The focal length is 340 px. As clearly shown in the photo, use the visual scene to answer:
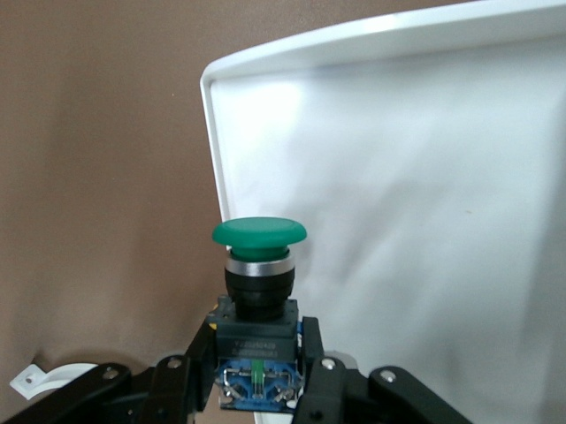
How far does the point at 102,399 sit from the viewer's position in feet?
0.33

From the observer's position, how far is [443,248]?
9.42 inches

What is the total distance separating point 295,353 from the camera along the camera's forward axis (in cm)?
14.1

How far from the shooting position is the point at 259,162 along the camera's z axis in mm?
239

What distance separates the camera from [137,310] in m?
0.32

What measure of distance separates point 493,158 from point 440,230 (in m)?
0.06

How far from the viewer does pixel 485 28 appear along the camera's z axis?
151 millimetres

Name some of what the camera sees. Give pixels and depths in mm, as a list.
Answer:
- button (259, 265): 142 mm
- tray (398, 177): 230 mm

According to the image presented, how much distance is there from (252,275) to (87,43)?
0.23 meters

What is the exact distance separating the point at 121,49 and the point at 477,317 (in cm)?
33.1

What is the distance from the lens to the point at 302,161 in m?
0.24

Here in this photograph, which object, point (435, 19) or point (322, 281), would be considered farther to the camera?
point (322, 281)

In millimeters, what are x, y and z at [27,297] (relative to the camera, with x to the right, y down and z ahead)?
(-253, 83, 333)

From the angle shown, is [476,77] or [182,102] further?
[182,102]

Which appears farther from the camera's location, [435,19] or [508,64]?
[508,64]

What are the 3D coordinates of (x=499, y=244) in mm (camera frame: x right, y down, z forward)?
(147, 21, 233)

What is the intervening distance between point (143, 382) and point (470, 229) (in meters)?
0.22

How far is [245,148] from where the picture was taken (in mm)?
237
